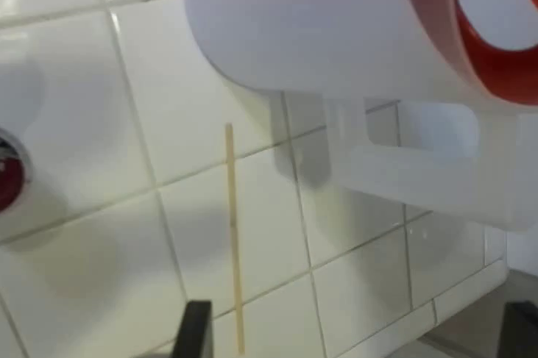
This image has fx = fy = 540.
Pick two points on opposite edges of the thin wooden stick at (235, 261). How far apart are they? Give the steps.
True size: about 18.0 cm
Edges: (228, 123), (240, 355)
Size in pixels = sqrt((240 - 228)^2 + (355 - 123)^2) = 232 px
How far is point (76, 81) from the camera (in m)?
0.312
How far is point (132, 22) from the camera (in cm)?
31.9
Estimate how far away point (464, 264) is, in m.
0.562
